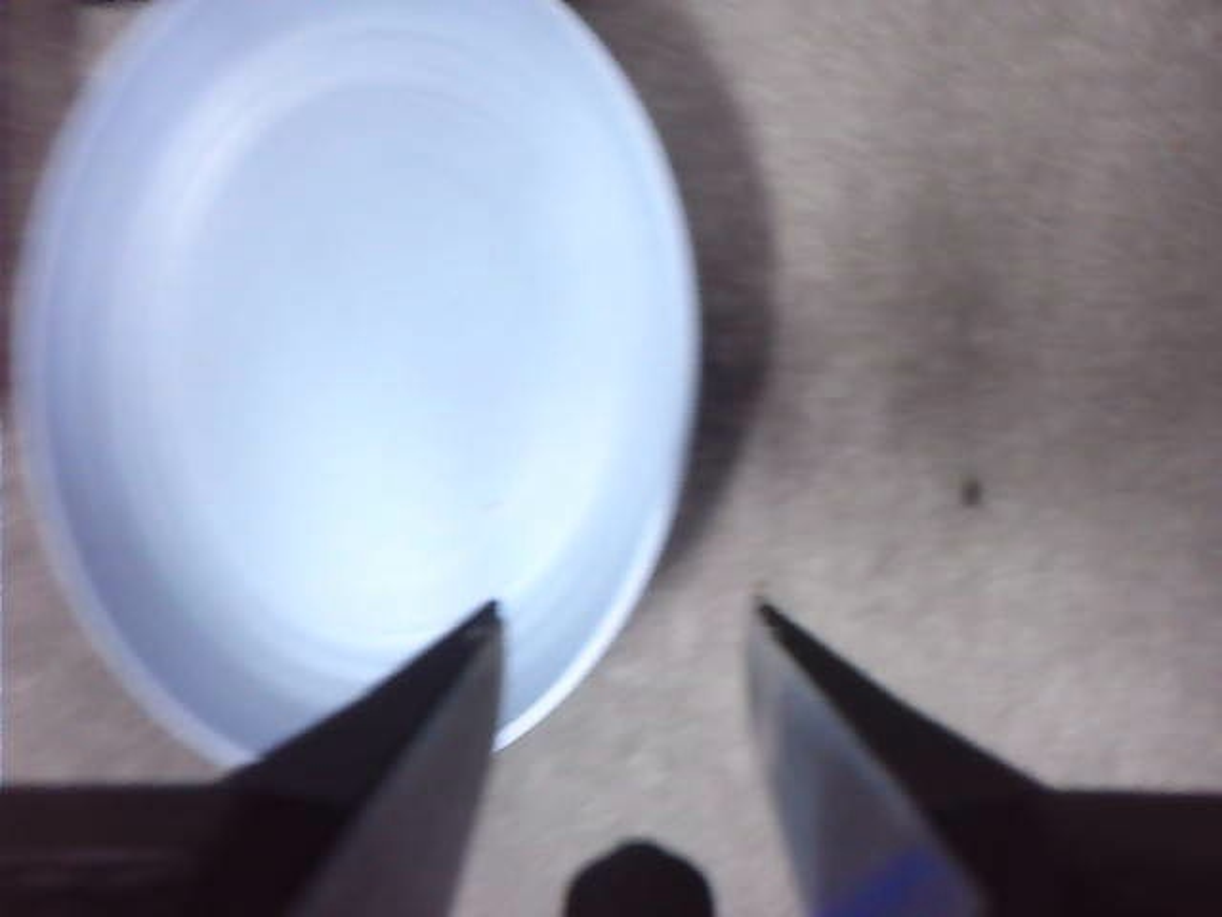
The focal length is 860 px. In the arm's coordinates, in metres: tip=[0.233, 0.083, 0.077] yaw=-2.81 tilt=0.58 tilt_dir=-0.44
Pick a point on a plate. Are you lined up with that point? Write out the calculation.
Plate: pixel (358, 325)
Where the gripper would land: (766, 599)
Error right in the picture ≈ -0.110 m
Error up in the picture ≈ 0.065 m
Picture right, in the arm's axes = (cos(yaw), sin(yaw)) = (cos(-2.81), sin(-2.81)) = (-0.946, -0.326)
Picture up, in the arm's axes = (-sin(yaw), cos(yaw)) = (0.326, -0.946)
Move = error right × picture right + error up × picture up = -0.110 × (-0.946, -0.326) + 0.065 × (0.326, -0.946) = (0.125, -0.026) m
New position = tip + move = (0.233, 0.083) + (0.125, -0.026) = (0.358, 0.057) m
Distance to move = √(0.125² + (-0.026)²) = 0.128 m
Lined up (within 0.02 m)? 0.128 ≥ 0.02, so no
